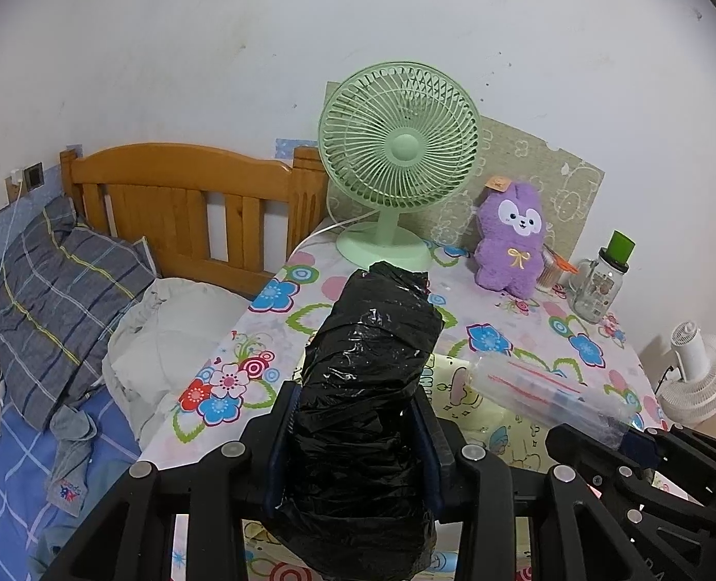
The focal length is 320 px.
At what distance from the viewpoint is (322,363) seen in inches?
3.71

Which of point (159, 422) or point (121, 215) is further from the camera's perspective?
point (121, 215)

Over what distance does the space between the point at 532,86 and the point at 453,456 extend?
0.649 meters

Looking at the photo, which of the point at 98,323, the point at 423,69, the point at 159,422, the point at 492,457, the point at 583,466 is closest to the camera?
the point at 492,457

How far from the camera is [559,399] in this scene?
0.129 metres

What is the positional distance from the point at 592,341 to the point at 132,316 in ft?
3.053

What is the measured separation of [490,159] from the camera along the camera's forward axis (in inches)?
21.54

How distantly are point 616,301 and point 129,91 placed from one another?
1399 millimetres

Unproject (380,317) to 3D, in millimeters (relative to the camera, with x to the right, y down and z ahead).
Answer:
(7, 8, 99)

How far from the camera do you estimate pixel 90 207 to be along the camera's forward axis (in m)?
0.742

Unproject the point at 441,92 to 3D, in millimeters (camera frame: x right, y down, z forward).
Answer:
(104, -247, 329)

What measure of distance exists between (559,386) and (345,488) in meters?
0.122

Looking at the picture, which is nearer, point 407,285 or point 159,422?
point 407,285

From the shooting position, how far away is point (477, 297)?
1.659 ft

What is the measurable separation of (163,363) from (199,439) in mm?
196

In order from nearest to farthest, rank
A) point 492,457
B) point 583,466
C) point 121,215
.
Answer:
point 492,457
point 583,466
point 121,215

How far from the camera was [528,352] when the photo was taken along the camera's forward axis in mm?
408

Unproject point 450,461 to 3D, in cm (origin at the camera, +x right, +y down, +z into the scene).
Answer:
(2.5, 4.5, 7.3)

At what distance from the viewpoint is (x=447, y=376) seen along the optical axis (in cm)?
23.7

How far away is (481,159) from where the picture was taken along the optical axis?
0.550m

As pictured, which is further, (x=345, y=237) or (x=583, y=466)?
(x=345, y=237)

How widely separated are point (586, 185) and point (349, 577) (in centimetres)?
72.9

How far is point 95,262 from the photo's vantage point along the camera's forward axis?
60.4cm
